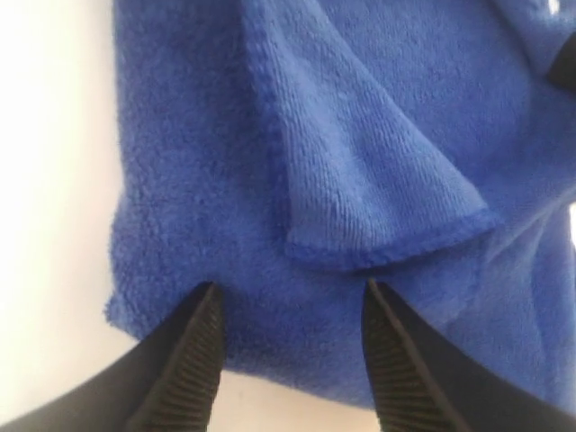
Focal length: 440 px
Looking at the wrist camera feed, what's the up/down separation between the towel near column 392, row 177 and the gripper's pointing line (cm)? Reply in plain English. Looking through the wrist camera, the vertical separation between the gripper's forward line and the towel near column 392, row 177 is 2.9 cm up.
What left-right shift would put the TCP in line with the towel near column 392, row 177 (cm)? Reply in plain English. Compared with the fingertips, the towel near column 392, row 177 sits off to the side by 3.2 cm to the right.
